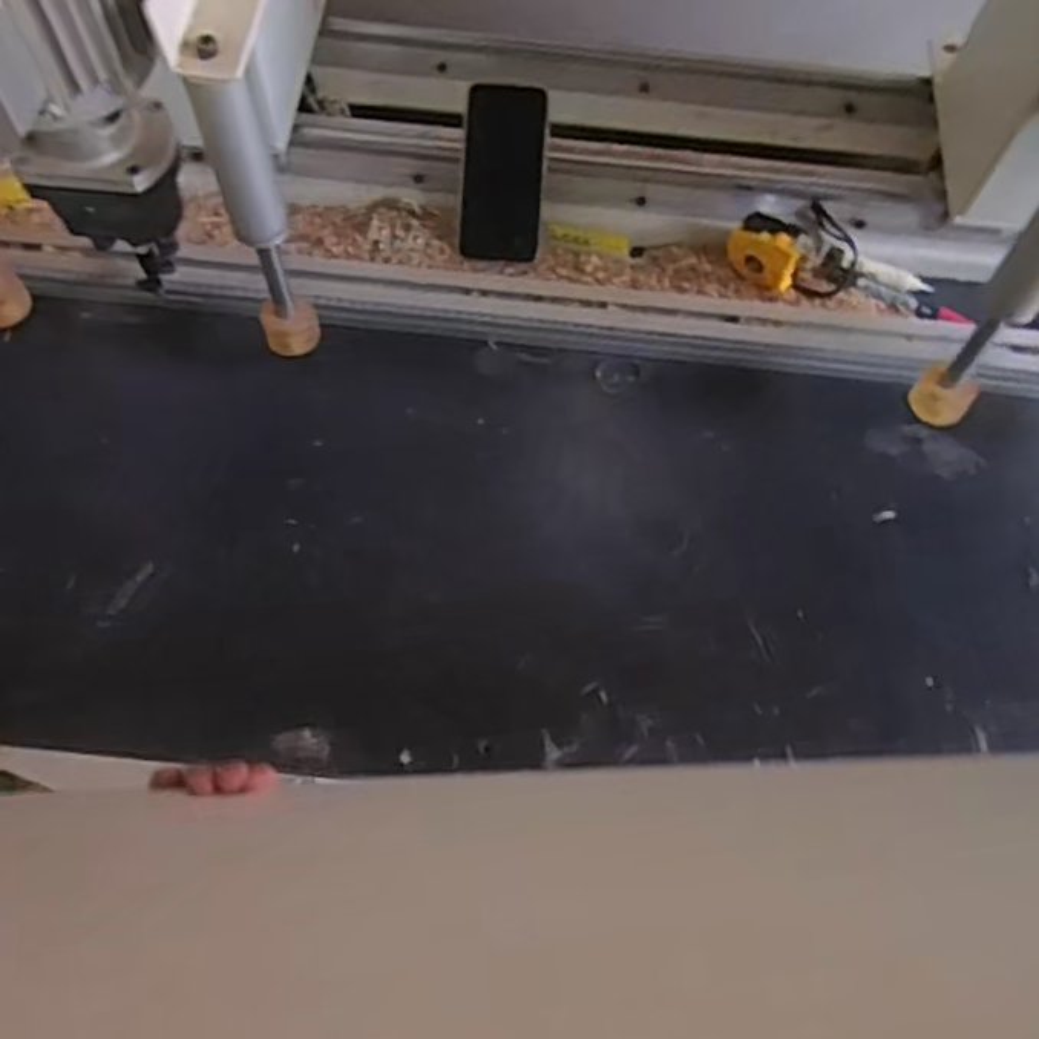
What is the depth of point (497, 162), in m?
0.81
